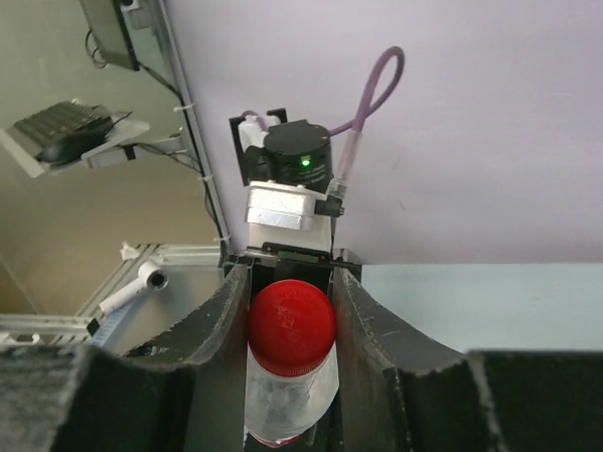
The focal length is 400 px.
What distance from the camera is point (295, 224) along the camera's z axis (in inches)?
9.38

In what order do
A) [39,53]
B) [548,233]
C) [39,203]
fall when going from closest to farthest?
1. [548,233]
2. [39,53]
3. [39,203]

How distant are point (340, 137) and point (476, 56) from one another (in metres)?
0.277

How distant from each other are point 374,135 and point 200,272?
508mm

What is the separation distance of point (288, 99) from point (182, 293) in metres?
0.480

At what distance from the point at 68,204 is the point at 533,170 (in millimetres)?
1206

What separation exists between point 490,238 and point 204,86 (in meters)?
0.680

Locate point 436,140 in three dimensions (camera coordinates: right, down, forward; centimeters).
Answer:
(26.1, -16.6, 76.3)

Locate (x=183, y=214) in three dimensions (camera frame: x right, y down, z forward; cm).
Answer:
(-29.4, -2.8, 98.1)

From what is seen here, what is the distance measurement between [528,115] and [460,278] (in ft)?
1.083

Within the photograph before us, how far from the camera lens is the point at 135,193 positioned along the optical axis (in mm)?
1008

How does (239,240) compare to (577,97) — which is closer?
(577,97)

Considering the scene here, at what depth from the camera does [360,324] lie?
90 millimetres

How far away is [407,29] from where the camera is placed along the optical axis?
2.201 ft

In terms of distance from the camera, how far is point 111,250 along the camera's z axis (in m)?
1.199

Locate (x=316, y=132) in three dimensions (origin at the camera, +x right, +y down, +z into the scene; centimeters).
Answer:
(1.2, -7.7, 32.6)

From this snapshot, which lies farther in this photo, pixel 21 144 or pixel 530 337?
pixel 21 144

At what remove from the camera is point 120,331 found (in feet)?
2.641

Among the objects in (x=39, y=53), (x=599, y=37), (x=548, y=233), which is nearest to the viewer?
(x=599, y=37)

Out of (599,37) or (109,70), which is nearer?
(599,37)

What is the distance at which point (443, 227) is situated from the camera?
0.859 meters

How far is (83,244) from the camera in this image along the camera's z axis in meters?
1.228

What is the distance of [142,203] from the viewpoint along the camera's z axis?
1017 mm
